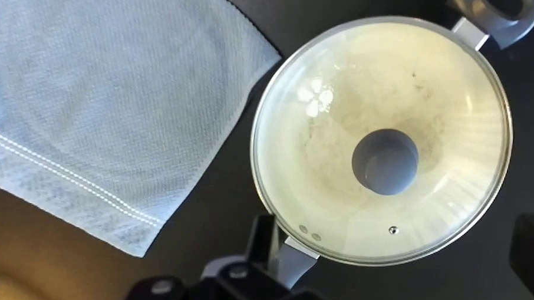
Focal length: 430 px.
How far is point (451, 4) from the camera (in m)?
0.407
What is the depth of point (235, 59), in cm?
47.5
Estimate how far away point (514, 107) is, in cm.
50.7
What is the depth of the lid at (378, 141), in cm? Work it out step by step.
Physical size: about 26.7 cm
Opposite edges: (251, 141), (511, 141)
Apparent size = 511 - 251 = 260 px
Depth = focal length * physical size / apparent size = 430 * 26.7 / 260 = 44.2 cm
